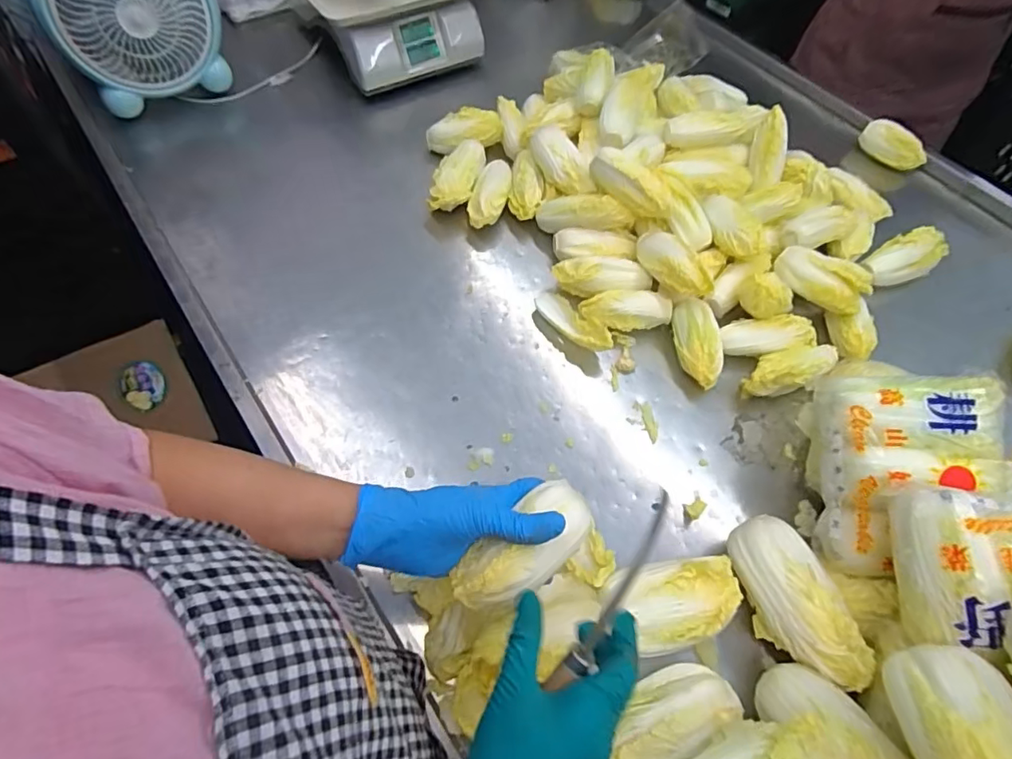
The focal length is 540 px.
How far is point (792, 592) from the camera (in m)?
0.46
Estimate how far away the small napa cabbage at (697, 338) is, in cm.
66.3
